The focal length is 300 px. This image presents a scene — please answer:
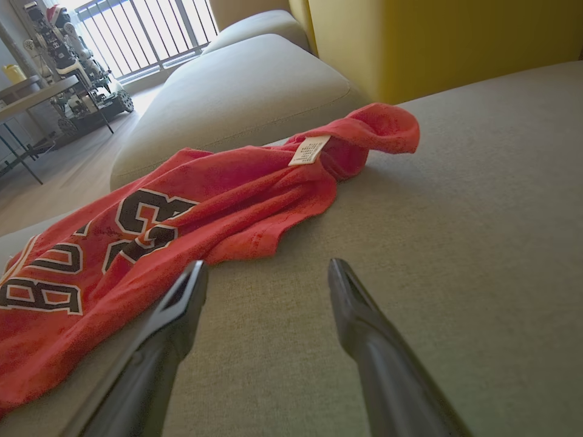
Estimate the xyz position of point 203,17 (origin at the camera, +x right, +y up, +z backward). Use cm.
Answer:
(-83.6, 193.7, -279.1)

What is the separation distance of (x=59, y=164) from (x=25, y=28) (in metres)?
1.61

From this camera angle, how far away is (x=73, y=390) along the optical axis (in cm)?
17.0

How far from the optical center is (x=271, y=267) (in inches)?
8.12

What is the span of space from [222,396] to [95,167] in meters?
1.86

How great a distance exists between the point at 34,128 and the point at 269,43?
2.28m

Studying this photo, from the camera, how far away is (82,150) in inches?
77.97

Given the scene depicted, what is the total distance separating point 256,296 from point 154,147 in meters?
0.52

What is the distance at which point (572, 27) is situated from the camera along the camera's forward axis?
1.399ft

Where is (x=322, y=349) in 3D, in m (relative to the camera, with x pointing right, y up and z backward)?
(0.016, -0.068, -0.159)

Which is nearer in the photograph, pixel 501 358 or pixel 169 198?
pixel 501 358

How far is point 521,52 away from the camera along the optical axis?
17.71 inches

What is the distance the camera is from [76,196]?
1398 millimetres

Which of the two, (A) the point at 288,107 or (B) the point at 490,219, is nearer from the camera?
(B) the point at 490,219

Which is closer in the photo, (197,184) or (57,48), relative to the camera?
(197,184)

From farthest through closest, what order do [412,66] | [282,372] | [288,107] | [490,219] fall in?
[288,107], [412,66], [490,219], [282,372]

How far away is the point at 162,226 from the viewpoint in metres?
0.22

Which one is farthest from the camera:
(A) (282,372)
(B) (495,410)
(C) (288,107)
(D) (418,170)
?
(C) (288,107)

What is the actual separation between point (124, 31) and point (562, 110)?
11.771 feet

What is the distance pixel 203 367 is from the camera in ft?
0.54

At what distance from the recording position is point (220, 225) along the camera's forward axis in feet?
0.70

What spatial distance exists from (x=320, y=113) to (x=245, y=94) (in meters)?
0.20

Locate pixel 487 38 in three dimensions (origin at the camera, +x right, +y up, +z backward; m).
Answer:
(0.278, 0.256, -0.443)
